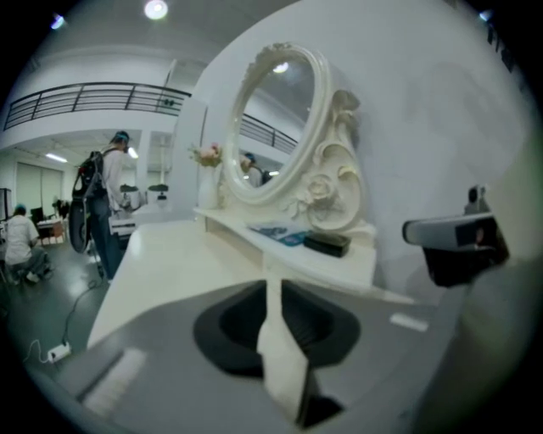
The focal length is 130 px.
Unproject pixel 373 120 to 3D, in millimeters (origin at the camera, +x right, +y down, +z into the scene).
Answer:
(233, -223, 205)

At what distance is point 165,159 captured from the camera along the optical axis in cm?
248.8

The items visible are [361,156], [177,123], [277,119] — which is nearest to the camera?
[361,156]

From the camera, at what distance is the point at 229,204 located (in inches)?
22.52

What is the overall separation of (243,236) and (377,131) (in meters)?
0.378

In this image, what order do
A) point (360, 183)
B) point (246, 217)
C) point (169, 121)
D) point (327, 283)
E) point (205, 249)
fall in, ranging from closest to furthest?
point (327, 283)
point (360, 183)
point (205, 249)
point (246, 217)
point (169, 121)

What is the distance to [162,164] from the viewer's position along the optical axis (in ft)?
8.087

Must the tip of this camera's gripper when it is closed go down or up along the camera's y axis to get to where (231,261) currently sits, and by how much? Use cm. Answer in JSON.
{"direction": "down", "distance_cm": 5.8}

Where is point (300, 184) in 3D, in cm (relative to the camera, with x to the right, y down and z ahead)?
(6.7, -7.8, 29.2)

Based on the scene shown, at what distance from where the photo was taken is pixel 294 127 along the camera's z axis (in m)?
3.914

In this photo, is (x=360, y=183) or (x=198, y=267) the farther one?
(x=198, y=267)

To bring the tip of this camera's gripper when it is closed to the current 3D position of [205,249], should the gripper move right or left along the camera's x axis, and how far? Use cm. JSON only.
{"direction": "left", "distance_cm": 20.8}

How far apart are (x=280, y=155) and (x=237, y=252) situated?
4.230m

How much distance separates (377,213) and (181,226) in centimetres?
76.5

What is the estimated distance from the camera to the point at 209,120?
3.100 feet

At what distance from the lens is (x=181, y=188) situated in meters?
0.993

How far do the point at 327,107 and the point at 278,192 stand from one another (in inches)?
9.17

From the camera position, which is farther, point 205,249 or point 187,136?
point 187,136

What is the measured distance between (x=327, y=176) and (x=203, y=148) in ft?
1.942

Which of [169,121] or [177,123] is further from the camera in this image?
[169,121]

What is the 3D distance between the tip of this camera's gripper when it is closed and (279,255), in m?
0.060

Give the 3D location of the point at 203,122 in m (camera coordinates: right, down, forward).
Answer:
(-0.698, -0.964, 1.028)

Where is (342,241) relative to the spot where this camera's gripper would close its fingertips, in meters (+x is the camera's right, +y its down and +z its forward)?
(0.101, -0.016, 0.072)

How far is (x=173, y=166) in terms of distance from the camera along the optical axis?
93.3cm

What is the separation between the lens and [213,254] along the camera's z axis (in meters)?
0.327

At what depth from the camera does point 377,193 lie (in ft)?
0.739

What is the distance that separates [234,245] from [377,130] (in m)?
0.503
